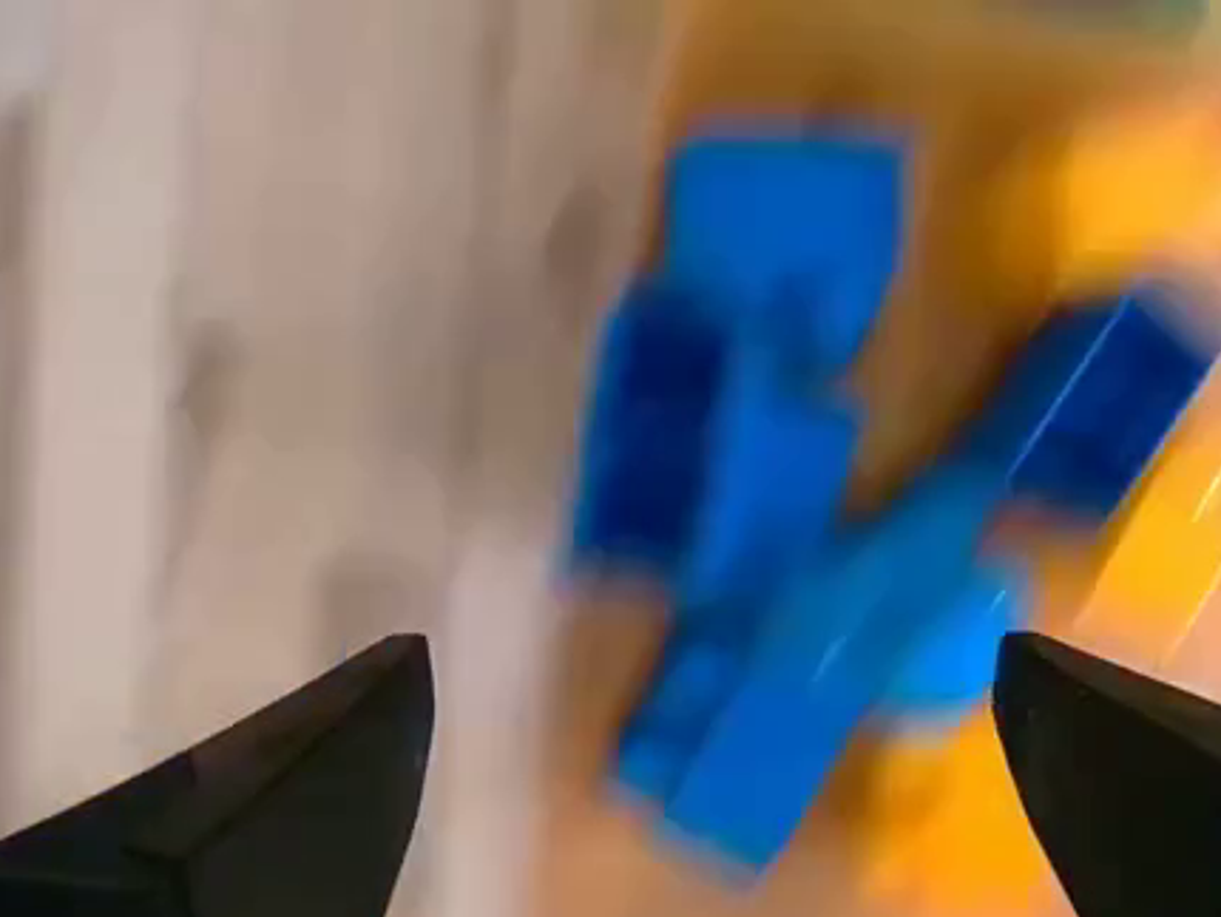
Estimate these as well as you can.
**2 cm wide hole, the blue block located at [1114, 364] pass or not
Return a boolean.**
false

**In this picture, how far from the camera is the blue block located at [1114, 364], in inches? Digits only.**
9.5

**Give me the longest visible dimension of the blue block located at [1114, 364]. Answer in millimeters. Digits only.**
62

